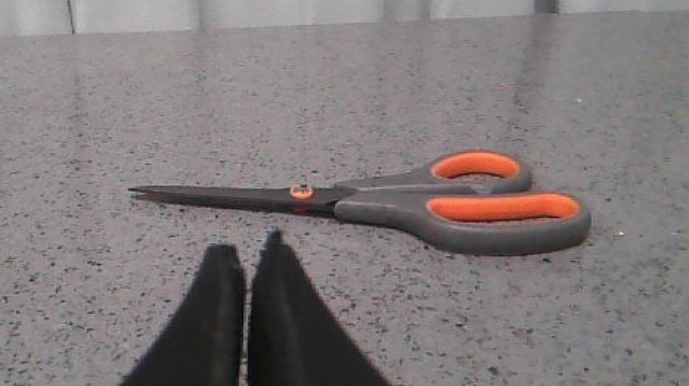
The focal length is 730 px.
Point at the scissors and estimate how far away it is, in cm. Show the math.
Location: (489, 214)
Opposite edges: (170, 202), (582, 202)
Size in pixels = 582 - 170 = 412 px
Physical size: about 18.1 cm
Depth = focal length * physical size / size in pixels = 730 * 18.1 / 412 = 32.1 cm
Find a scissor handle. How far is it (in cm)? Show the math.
Location: (456, 223)
Opposite edges: (356, 222), (589, 224)
Size in pixels = sqrt((589 - 356)^2 + (224 - 222)^2) = 233 px
Physical size: about 9.5 cm
Depth = focal length * physical size / size in pixels = 730 * 9.5 / 233 = 29.8 cm
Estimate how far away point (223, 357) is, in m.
0.081
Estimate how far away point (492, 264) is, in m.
0.291
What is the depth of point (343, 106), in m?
0.447
